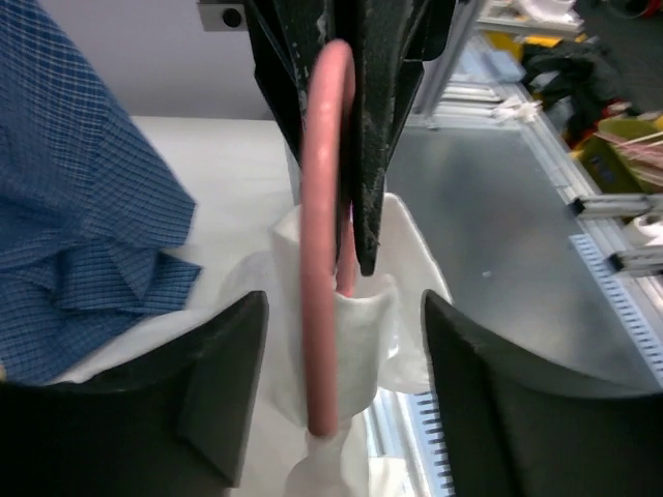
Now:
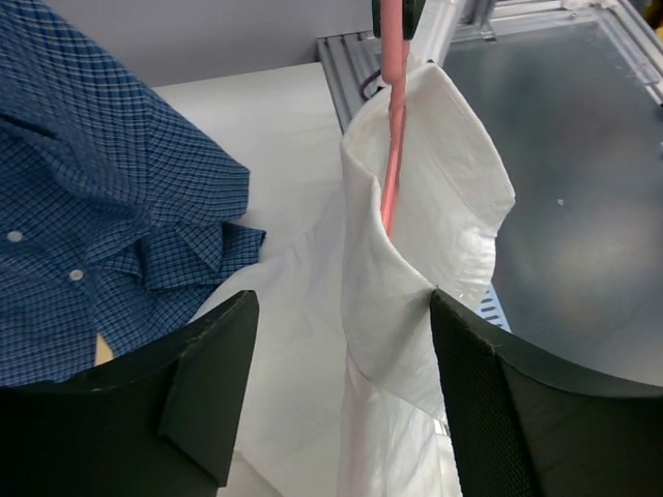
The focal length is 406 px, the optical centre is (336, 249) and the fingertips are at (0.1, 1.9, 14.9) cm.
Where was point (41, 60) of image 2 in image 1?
[5, 36]
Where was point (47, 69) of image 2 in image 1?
[8, 47]
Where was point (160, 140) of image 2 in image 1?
[109, 144]
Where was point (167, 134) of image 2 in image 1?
[118, 140]
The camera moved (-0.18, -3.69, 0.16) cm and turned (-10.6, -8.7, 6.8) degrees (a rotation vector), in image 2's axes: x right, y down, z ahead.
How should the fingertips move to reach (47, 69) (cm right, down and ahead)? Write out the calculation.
In image 1: (8, 47)
Lens distortion: small
Without the rotation = (8, 47) rotated by (10.6, 8.7, -6.8) degrees = (48, 11)
Disparity in y = 11 - 69 = -58 px
Pixels from centre = 11 - 249 = -238 px
Depth = (focal length * move down - pixels from centre * move ahead) / disparity = (406 * (-3.69) - (-238) * 0.16) / (-58) = (-1498.14 - (-38.08)) / (-58) = -1460.06 / (-58) = 25.2 cm
Right of the camera ~ -18.2 cm
Down from the camera ~ -11.3 cm
From the fingertips = (right, down, depth) - fingertips = (-18.2, -11.3, 25.2) - (0.1, 1.9, 14.9) = (-18.3, -13.2, 10.3) cm
If I closed now, would that point be between the fingertips? no
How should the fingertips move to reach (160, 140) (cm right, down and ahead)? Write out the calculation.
In image 1: (109, 144)
Lens distortion: small
Without the rotation = (109, 144) rotated by (10.6, 8.7, -6.8) degrees = (159, 95)
Disparity in y = 95 - 140 = -45 px
Pixels from centre = 95 - 249 = -154 px
Depth = (focal length * move down - pixels from centre * move ahead) / disparity = (406 * (-3.69) - (-154) * 0.16) / (-45) = (-1498.14 - (-24.64)) / (-45) = -1473.5 / (-45) = 32.7 cm
Right of the camera ~ -14.4 cm
Down from the camera ~ -8.8 cm
From the fingertips = (right, down, depth) - fingertips = (-14.4, -8.8, 32.7) - (0.1, 1.9, 14.9) = (-14.5, -10.7, 17.8) cm
If I closed now, would that point be between the fingertips? no
